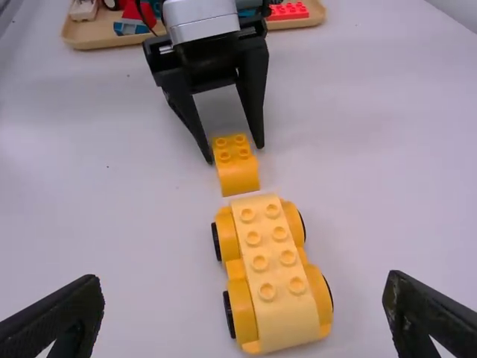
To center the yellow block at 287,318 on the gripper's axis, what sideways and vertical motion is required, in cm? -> right 2.4; down 5.5
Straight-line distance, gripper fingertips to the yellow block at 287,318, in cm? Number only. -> 6.8
